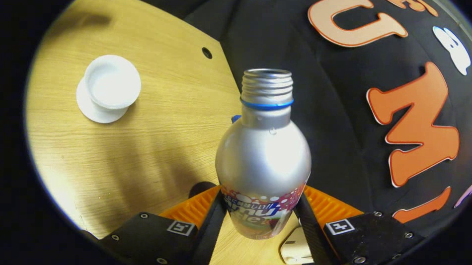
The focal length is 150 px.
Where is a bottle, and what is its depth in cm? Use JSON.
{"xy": [263, 155], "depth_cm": 7.9}
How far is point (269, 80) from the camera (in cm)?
7.2
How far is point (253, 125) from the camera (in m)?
0.083
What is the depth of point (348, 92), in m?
0.362
